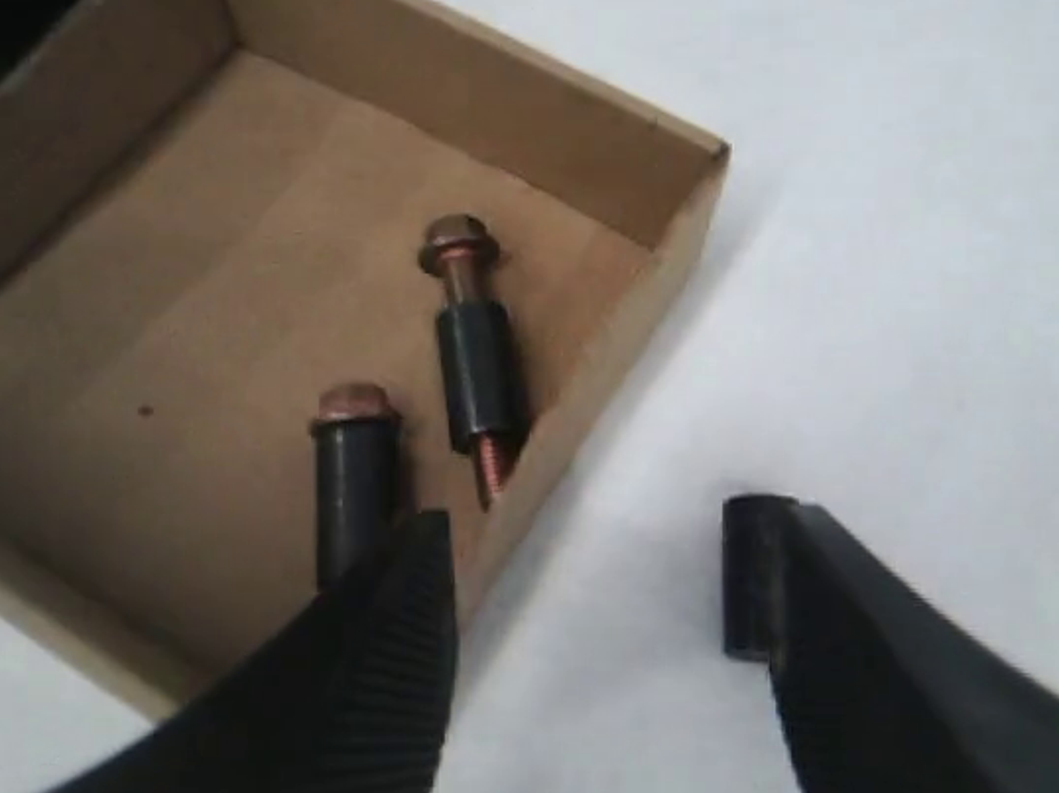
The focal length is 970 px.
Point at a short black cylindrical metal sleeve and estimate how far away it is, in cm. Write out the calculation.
Pixel: (487, 404)
Endpoints: (442, 380), (521, 371)
Span in the image = √((521 − 442)² + (380 − 371)²) = 80 px
Real span ≈ 1.8 cm
Distance = focal length × real span / span in the image = 970 × 1.8 / 80 = 21.8 cm
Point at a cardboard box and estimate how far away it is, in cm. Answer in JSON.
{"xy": [207, 180], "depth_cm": 25.5}
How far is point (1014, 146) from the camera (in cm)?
27.9
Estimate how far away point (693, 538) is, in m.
0.223
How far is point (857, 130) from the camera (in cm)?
27.8
